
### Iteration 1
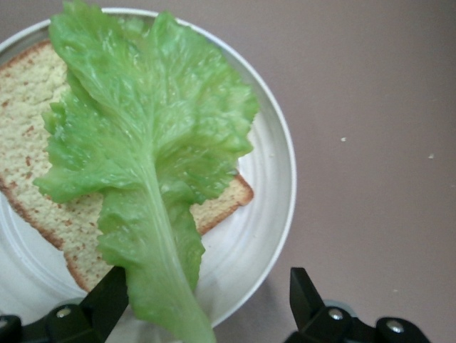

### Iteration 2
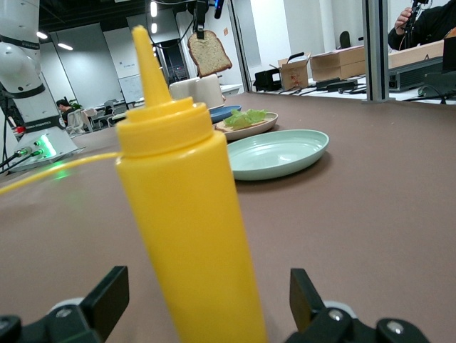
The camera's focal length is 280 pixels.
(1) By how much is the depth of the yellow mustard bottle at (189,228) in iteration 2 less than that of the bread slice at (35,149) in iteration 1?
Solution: 4.2 cm.
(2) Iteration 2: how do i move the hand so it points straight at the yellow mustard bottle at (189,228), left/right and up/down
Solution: Left: 0.5 cm, up: 4.4 cm.
